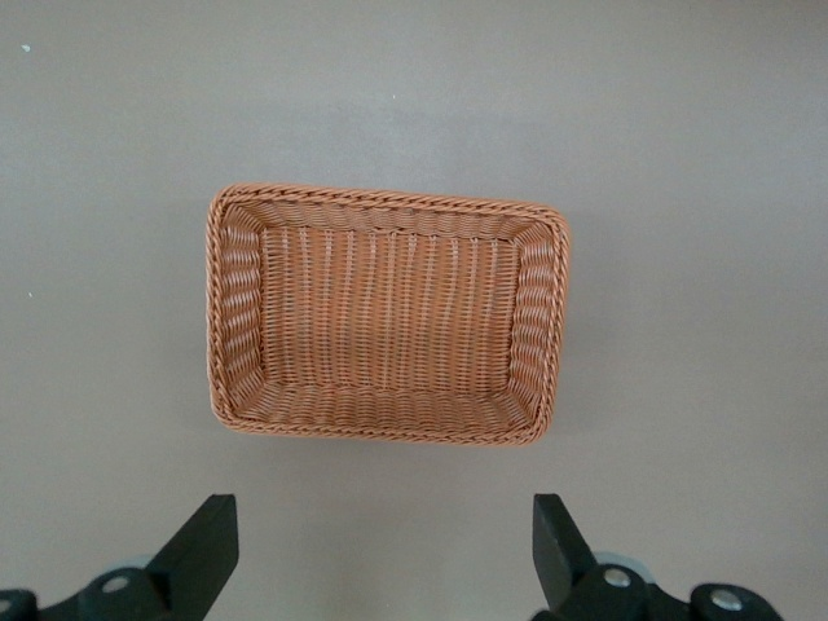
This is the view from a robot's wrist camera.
Prompt: For alignment with the basket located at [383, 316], how much vertical motion in the tool frame does the gripper need? [meters] Use a full sentence.
Response: To line the gripper up with the basket in its own frame, it must move 0.029 m up.

Prompt: Relative to the hand, does the basket fall on the left or right? Use a full sentence.
Response: The side of the gripper that the basket is on is the left.

Prompt: Tool tip moves 0.22 m along its heading. Still short of the basket afterwards?
Response: yes

